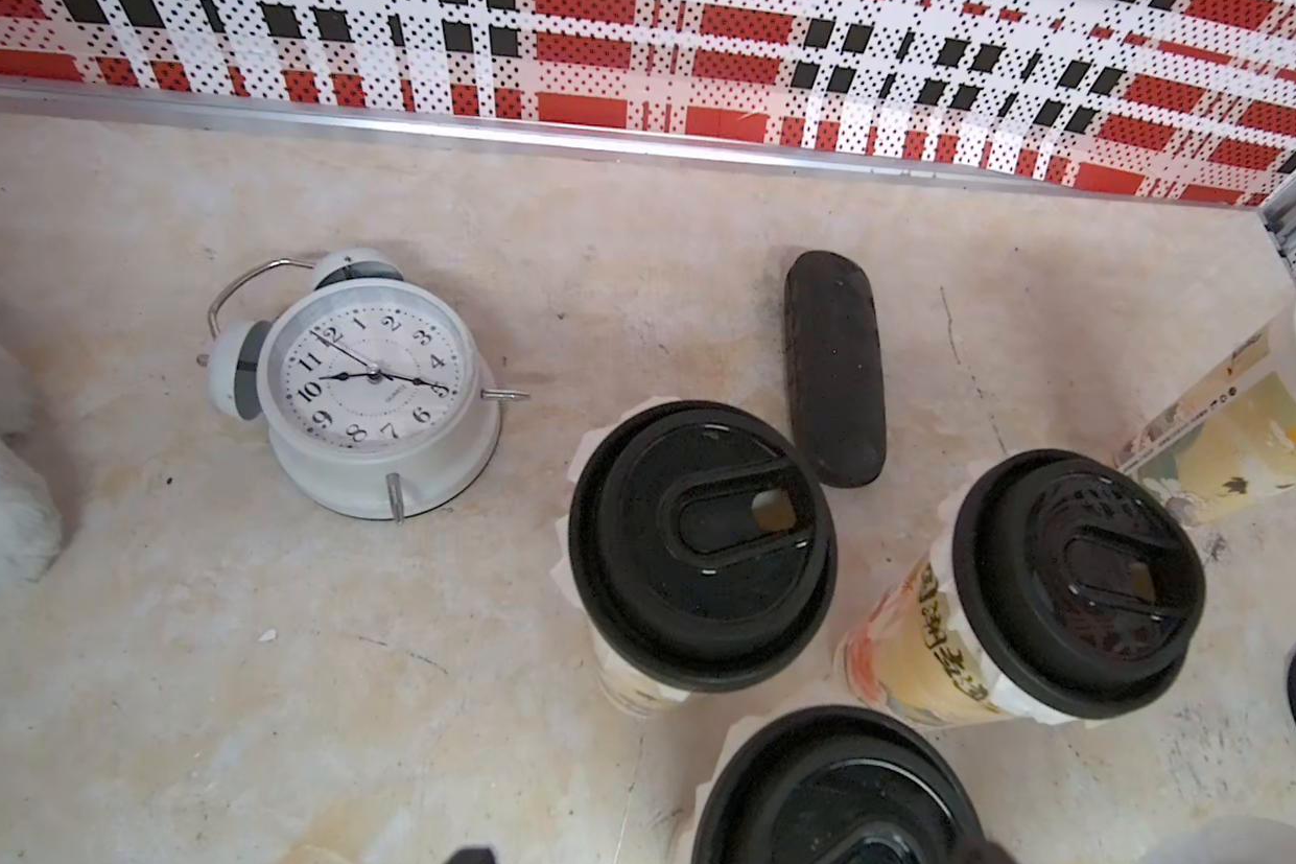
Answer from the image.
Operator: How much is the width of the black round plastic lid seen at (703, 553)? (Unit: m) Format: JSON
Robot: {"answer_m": 0.081}
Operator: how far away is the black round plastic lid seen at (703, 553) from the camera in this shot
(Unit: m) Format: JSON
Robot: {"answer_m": 0.212}
